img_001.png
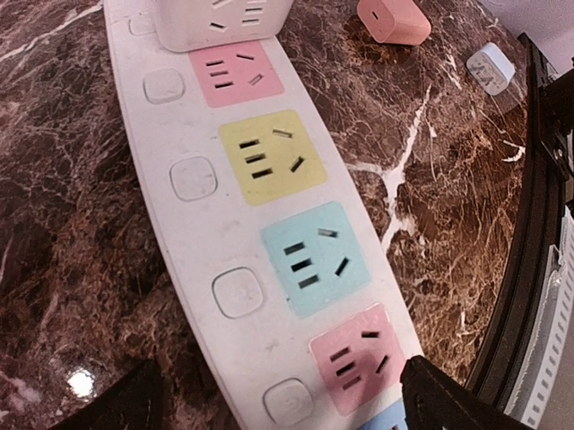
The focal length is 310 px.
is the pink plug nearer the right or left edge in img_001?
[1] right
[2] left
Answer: 1
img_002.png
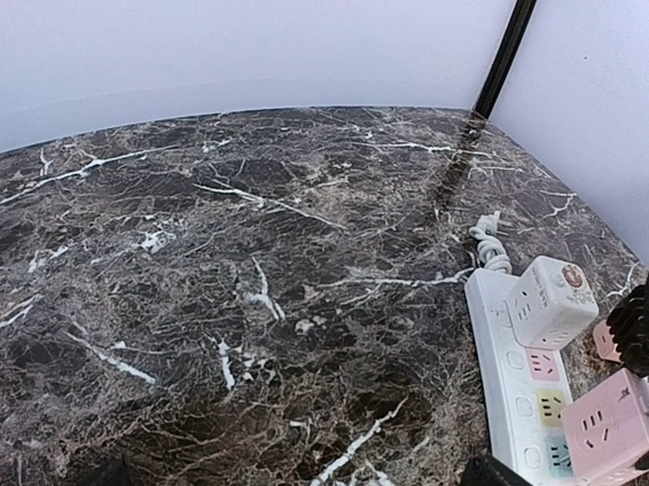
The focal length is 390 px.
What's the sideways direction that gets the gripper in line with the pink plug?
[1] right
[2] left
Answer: 1
